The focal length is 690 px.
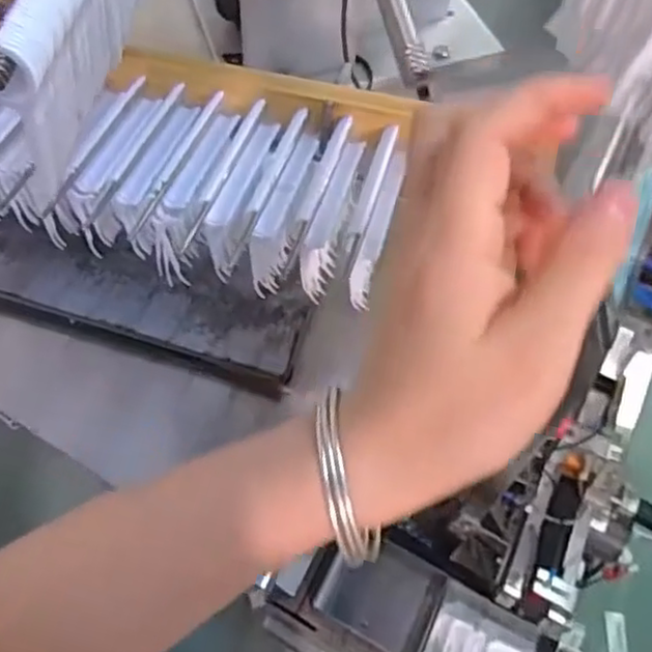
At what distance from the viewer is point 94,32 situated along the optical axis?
225 mm

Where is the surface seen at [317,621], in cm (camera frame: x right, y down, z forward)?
(-2.0, 41.9, 107.0)

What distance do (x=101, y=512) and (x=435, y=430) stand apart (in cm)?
14.8

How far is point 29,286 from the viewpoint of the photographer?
47.1 cm

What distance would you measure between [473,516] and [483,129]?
2.984ft

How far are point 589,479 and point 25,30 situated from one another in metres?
1.000

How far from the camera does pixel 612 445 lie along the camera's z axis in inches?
41.62

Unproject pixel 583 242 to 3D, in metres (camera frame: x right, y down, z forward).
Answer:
(0.074, -0.026, 0.212)

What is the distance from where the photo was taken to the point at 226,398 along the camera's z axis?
46.7 cm

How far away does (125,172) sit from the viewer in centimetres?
38.7

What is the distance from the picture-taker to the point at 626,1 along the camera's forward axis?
24.5 centimetres

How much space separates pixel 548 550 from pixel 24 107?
998 mm

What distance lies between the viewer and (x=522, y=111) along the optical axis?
0.209 metres

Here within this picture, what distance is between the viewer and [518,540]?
3.368 feet

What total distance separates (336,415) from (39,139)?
13.5 centimetres

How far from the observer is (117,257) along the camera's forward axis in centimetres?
49.8

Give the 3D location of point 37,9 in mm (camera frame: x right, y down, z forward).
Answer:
(-82, -90, 177)
